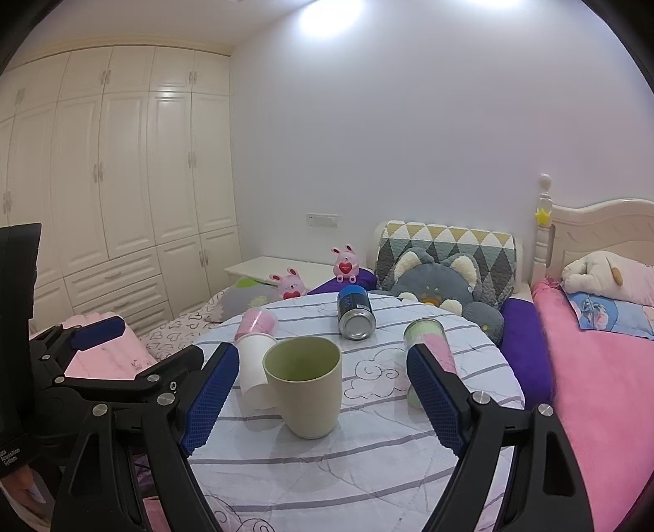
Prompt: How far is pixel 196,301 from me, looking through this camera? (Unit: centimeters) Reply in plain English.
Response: Pixel 196,301 is at a depth of 196 centimeters.

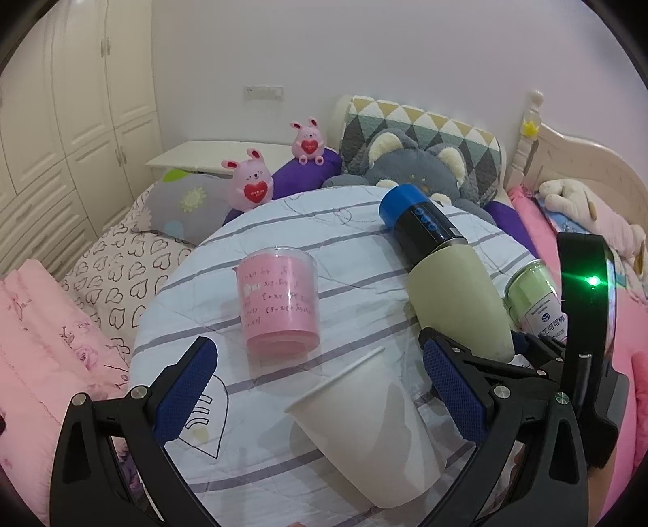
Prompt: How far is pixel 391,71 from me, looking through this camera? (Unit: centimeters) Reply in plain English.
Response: Pixel 391,71 is at a depth of 80 centimeters.

